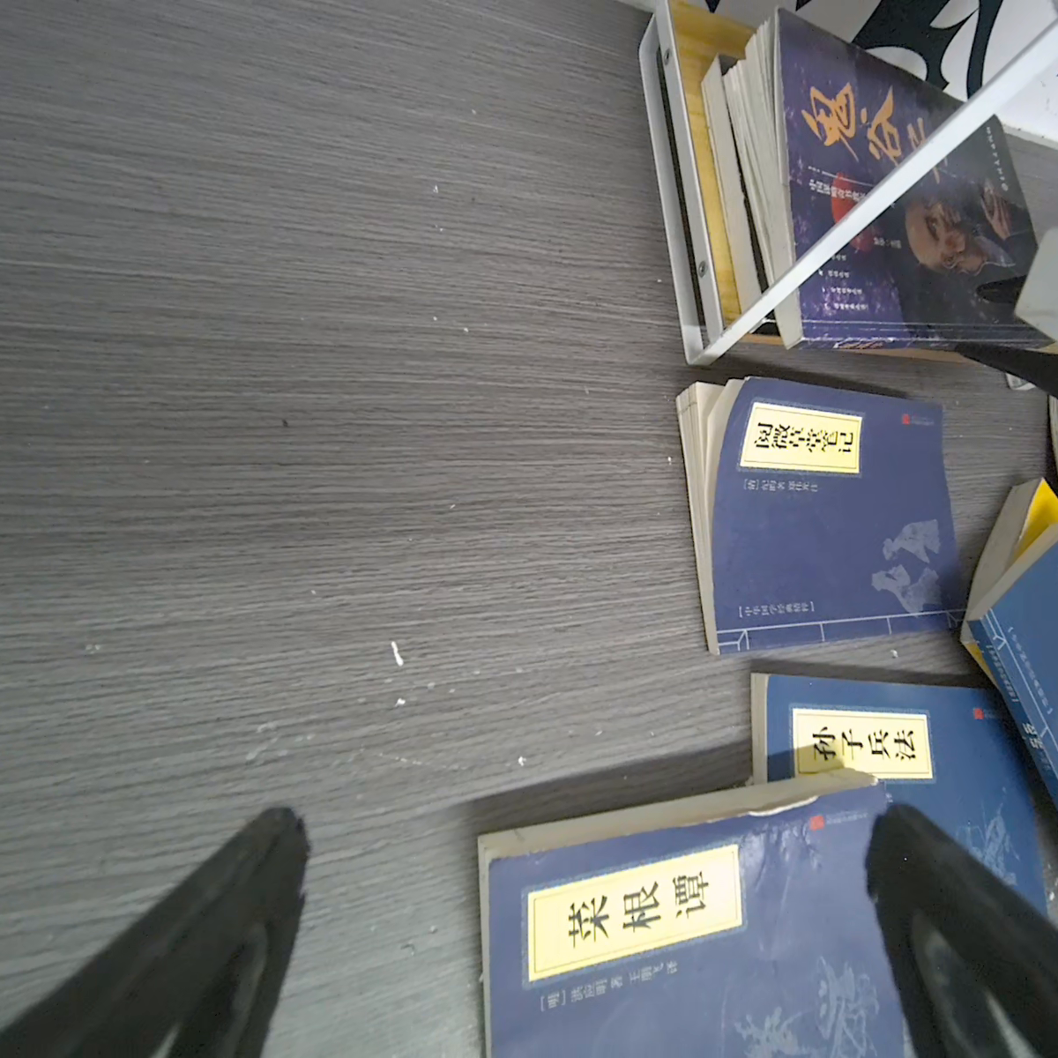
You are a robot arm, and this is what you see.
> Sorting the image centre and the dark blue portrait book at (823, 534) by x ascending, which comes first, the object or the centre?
the centre
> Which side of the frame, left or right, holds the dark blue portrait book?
right
